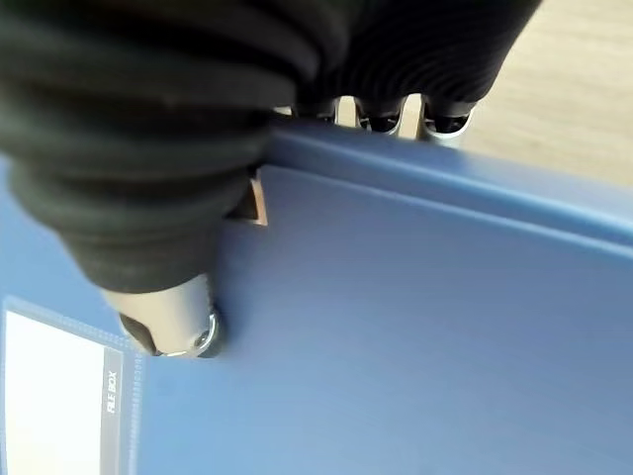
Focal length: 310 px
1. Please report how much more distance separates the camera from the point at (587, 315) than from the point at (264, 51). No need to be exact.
3 cm
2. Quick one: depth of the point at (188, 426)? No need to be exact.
14 cm
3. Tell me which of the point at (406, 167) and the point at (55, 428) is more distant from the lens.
the point at (55, 428)
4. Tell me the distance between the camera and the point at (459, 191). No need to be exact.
9 cm
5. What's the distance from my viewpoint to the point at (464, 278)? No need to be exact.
10 cm
